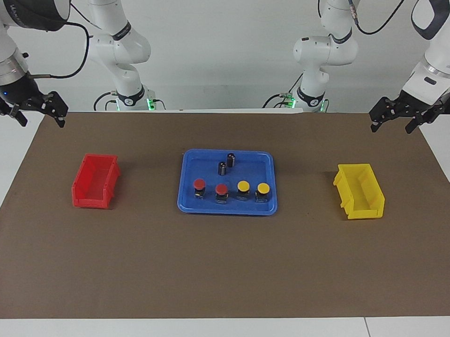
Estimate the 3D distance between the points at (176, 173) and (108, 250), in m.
0.342
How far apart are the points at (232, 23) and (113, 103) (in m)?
0.771
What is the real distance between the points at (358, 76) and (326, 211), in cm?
128.0
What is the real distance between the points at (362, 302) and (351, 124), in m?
0.712
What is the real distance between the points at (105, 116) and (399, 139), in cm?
122.2
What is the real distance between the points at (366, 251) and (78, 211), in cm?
93.8
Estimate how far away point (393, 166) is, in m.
1.093
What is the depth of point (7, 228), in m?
0.920
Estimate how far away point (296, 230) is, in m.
0.938
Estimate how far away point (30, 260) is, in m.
0.863
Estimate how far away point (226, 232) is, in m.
0.928
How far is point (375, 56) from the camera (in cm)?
176.6
